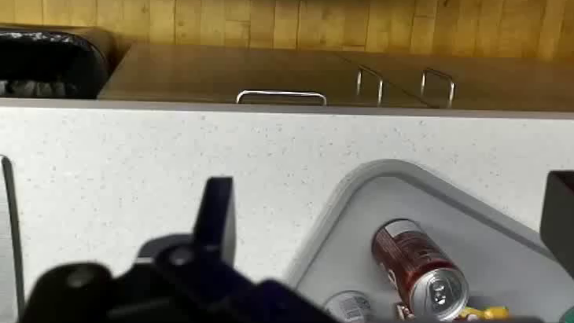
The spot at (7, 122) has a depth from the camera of 49.6cm.
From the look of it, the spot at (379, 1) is 138.5cm from the camera.
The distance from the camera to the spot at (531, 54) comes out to 149.3cm.
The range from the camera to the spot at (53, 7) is 126.2cm.
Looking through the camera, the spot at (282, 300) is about 9.4cm away.
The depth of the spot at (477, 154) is 58.6cm.
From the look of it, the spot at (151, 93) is 82.0cm from the camera.
